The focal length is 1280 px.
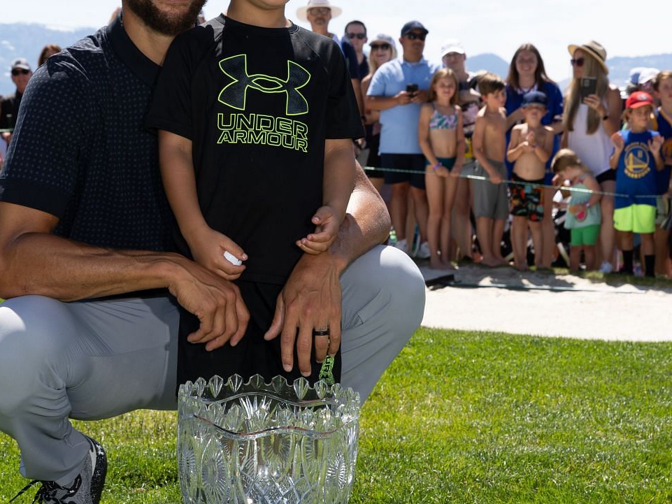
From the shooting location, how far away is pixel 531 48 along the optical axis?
36.4 feet

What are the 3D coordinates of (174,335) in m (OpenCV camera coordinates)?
(-0.45, 0.23, 3.53)

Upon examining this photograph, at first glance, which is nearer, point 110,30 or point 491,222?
point 110,30

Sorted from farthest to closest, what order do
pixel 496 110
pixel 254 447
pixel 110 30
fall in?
pixel 496 110 > pixel 110 30 > pixel 254 447

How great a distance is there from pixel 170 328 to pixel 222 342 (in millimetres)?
308

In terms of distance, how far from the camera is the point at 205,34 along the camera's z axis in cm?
333

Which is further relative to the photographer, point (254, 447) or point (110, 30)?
point (110, 30)

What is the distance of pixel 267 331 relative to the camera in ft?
11.0

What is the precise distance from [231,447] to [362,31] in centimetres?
931

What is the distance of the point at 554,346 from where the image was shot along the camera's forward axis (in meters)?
7.85

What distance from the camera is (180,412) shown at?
3006 millimetres

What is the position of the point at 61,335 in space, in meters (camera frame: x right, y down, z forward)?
(-0.69, 0.21, 3.21)

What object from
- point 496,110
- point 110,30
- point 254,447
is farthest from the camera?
point 496,110

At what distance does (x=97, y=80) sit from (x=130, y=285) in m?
0.59

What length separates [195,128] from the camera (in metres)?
3.26

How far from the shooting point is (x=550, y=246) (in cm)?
1160

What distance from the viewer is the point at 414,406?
6.04 metres

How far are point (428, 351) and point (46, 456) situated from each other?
4.29 m

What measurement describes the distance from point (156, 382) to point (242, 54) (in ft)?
3.08

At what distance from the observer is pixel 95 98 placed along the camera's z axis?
3.43m

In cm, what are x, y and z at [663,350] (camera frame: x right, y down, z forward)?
(191, 58, 773)

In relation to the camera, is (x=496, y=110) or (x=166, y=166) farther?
(x=496, y=110)

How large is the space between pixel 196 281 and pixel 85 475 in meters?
0.71
